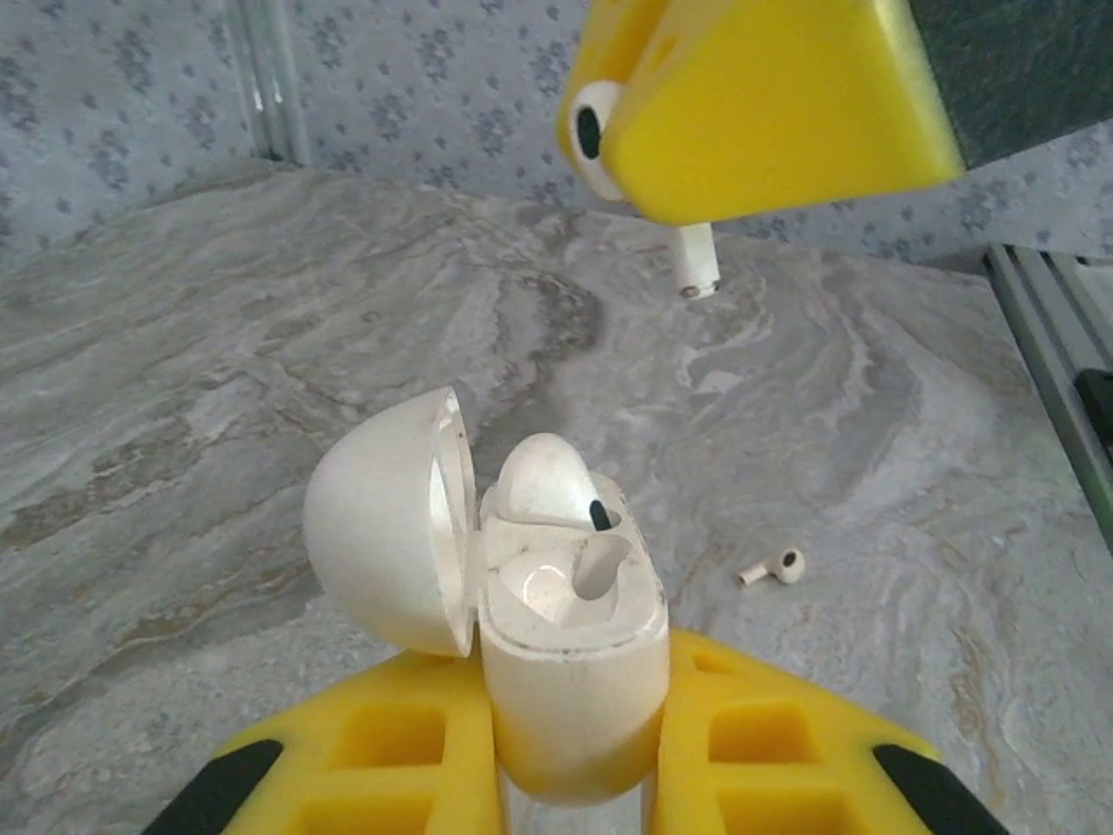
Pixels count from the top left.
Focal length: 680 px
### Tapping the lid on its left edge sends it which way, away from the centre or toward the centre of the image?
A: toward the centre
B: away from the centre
A

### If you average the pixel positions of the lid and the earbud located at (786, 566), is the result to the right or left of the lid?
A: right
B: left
A

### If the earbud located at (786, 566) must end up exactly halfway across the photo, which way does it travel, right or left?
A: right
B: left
B

